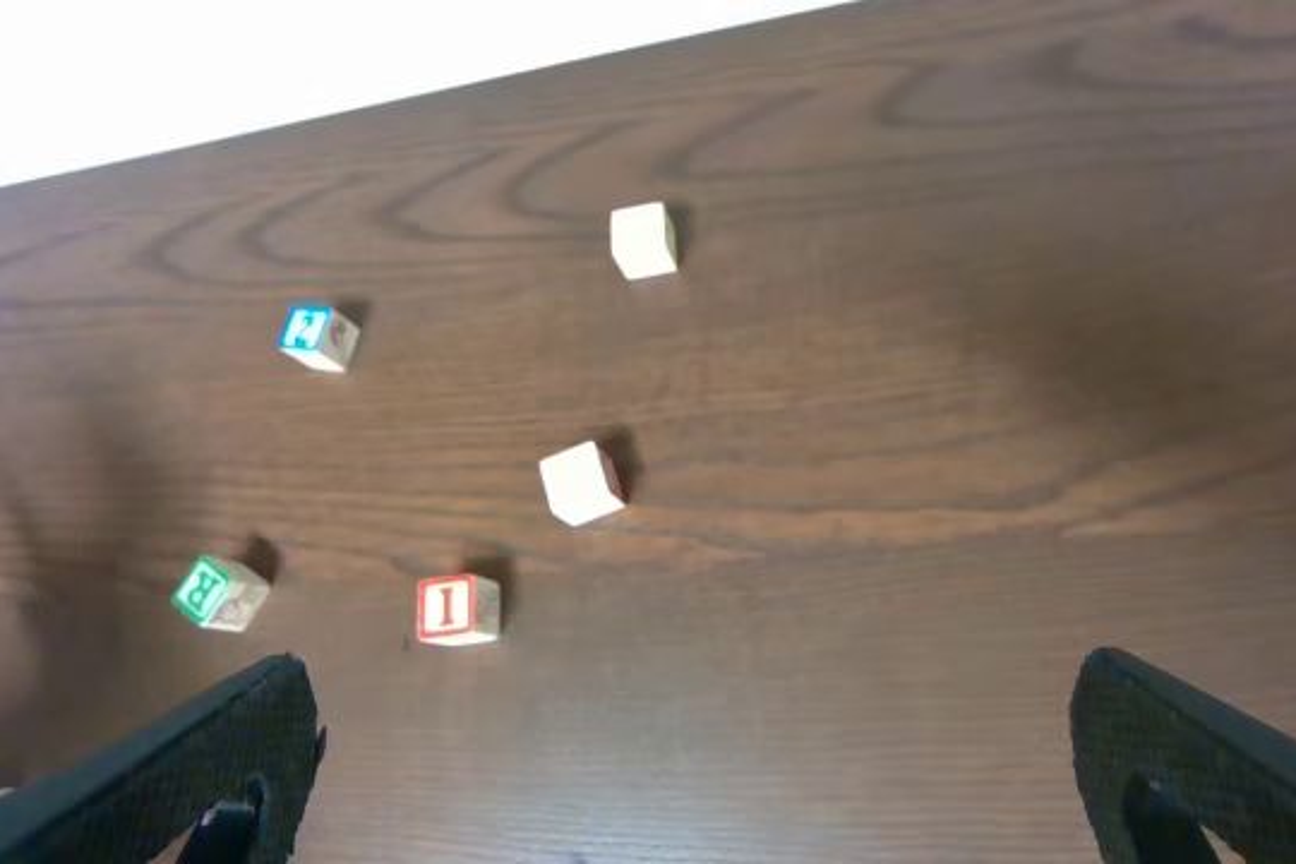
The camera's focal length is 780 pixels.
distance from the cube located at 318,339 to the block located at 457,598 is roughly 0.192 meters
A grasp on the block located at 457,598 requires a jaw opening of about 0.040 meters.
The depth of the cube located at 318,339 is 0.464 meters.
